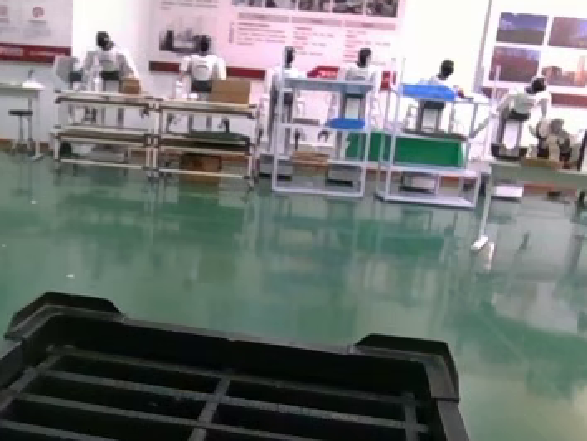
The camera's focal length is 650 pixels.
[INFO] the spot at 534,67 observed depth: 6.61 meters
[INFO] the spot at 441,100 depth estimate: 6.06 meters
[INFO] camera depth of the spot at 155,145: 6.02 meters
